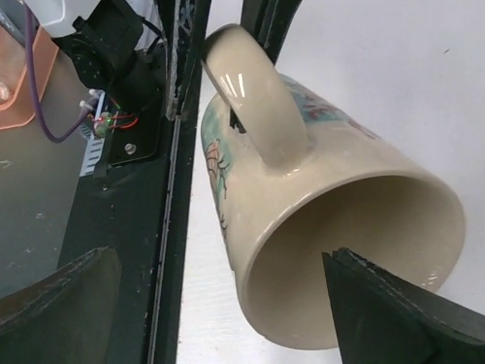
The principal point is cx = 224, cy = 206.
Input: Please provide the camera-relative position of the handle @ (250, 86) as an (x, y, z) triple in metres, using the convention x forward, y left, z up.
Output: [0.127, -0.009, 0.035]
